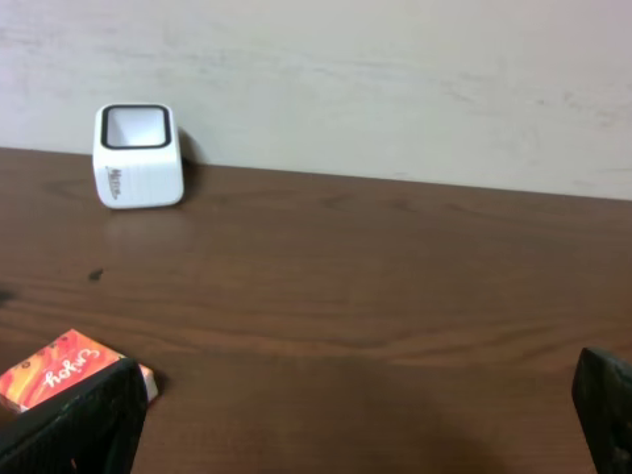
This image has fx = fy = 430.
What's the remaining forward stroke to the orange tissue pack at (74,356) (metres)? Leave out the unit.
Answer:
0.134
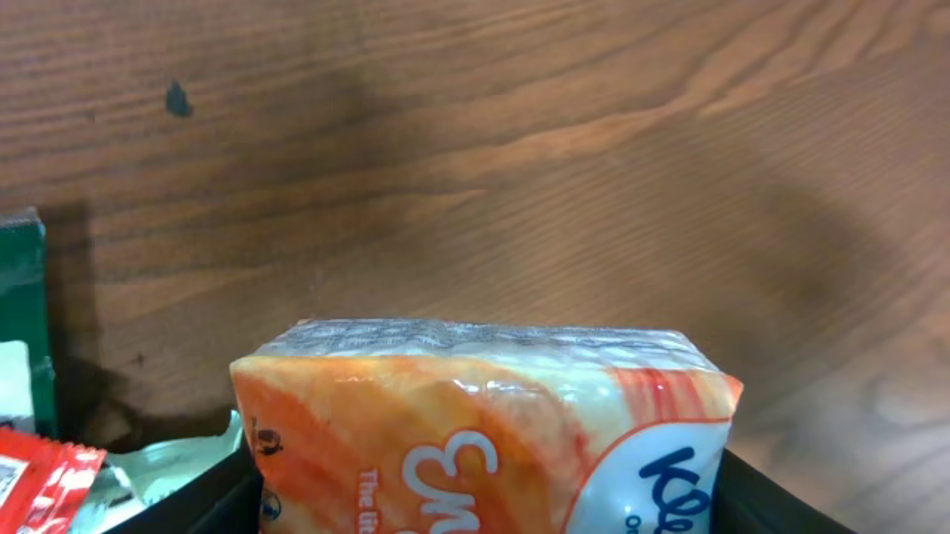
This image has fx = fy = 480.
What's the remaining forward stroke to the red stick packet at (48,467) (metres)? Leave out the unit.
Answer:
0.033
